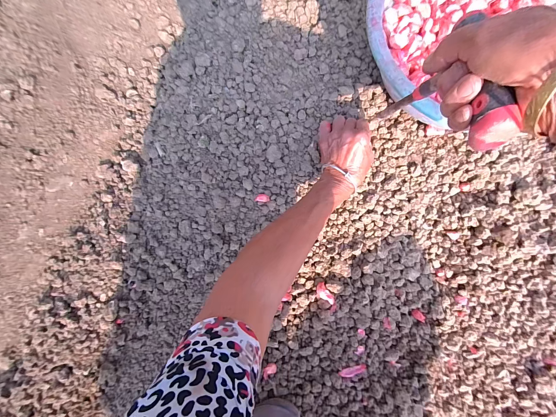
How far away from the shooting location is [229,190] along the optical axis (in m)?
0.449

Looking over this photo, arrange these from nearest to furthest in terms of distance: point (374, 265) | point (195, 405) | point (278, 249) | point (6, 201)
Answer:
point (195, 405) < point (278, 249) < point (374, 265) < point (6, 201)

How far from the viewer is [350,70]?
0.449 metres

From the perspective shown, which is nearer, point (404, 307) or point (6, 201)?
point (404, 307)

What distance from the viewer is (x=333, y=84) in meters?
0.448

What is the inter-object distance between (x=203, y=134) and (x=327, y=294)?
0.358 m

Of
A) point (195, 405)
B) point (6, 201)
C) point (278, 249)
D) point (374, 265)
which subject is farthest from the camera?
point (6, 201)

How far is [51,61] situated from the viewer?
50.6cm

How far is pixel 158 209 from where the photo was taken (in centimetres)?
45.8

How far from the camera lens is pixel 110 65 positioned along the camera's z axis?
1.784ft

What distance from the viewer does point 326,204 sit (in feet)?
1.138

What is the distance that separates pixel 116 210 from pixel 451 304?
2.001ft

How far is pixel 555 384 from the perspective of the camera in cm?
38.9

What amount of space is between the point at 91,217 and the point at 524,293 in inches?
31.34

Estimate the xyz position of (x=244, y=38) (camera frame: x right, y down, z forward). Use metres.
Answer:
(-0.062, -0.310, 0.464)

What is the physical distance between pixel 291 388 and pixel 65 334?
40.5 centimetres

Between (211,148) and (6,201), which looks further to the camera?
(6,201)

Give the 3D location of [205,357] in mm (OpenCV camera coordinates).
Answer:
(-50, 103, 175)

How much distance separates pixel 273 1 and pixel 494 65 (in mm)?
447

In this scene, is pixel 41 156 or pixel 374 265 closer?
pixel 374 265

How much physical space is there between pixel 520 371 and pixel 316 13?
693mm

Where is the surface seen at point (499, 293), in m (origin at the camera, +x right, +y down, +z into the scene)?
(0.369, 0.141, 0.422)

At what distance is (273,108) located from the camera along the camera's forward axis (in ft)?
1.488
